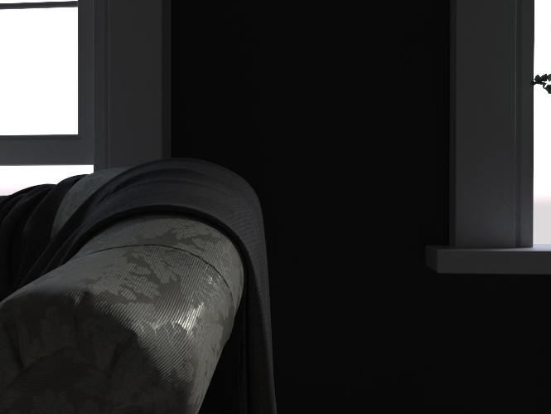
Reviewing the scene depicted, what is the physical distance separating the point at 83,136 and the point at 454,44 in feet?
4.12

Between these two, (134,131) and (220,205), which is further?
(134,131)

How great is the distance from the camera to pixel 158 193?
1.24m

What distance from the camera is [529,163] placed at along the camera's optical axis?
7.58 ft

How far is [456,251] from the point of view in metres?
2.14

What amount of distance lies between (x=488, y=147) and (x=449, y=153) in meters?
0.17

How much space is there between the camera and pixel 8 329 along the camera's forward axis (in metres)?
0.83

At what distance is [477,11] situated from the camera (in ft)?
7.53

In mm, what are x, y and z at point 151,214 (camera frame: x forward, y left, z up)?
(1167, 199, -12)

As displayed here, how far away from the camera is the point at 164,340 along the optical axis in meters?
0.83

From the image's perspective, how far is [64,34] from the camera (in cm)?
252

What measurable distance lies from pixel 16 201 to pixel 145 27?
2.62 feet

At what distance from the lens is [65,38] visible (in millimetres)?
2523

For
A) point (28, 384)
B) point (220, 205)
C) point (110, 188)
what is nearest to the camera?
point (28, 384)

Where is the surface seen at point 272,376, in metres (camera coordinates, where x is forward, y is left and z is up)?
(1.18, 0.01, -0.27)

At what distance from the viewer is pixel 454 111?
7.65 feet

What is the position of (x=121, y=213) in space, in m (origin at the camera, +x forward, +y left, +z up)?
(1.18, 0.25, -0.01)

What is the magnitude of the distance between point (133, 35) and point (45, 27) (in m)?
0.37

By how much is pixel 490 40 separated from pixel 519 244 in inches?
25.1

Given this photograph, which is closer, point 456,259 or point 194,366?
point 194,366

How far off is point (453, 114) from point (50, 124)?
1.35 metres

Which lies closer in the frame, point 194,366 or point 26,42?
point 194,366

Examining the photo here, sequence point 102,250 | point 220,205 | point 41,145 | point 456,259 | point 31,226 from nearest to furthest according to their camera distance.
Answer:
point 102,250 < point 220,205 < point 31,226 < point 456,259 < point 41,145
